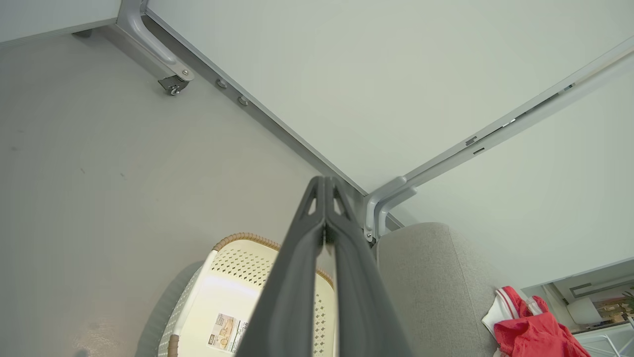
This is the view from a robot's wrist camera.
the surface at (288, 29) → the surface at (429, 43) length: 38.9 centimetres
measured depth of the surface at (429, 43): 63.9 centimetres
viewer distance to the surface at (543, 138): 74.5 centimetres
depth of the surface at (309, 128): 85.7 centimetres
